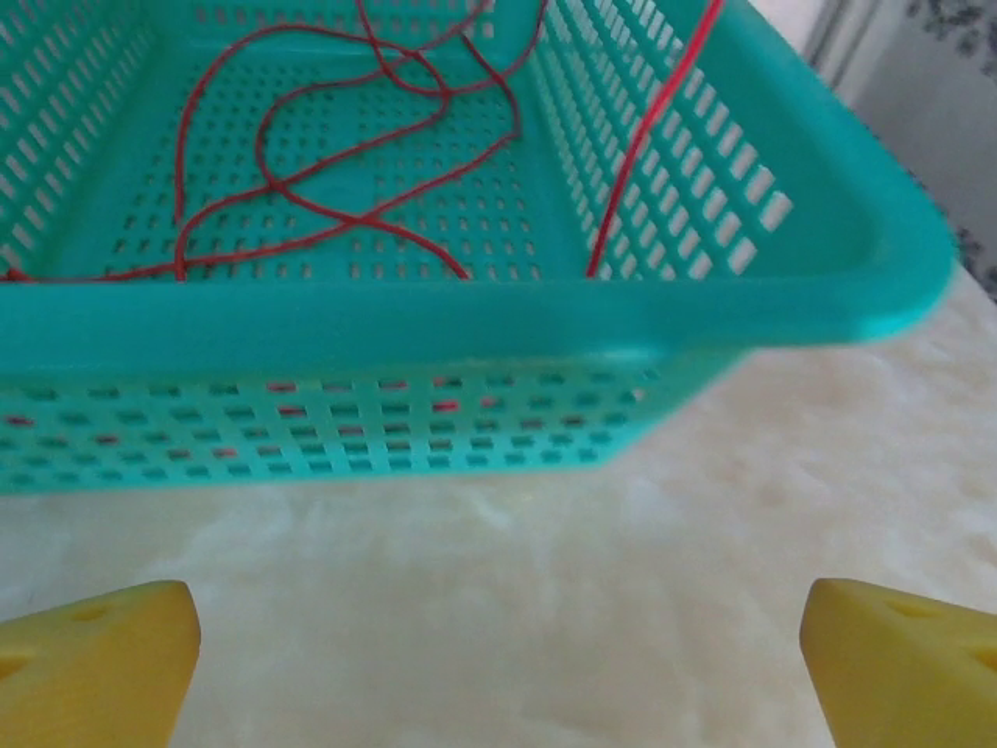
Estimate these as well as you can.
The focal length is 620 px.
**I need to center on the teal basket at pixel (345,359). Shift left or right?**
left

**How far is the teal basket beyond where the jaws currently end, along the gripper axis, in cm? Number only.**
0.7

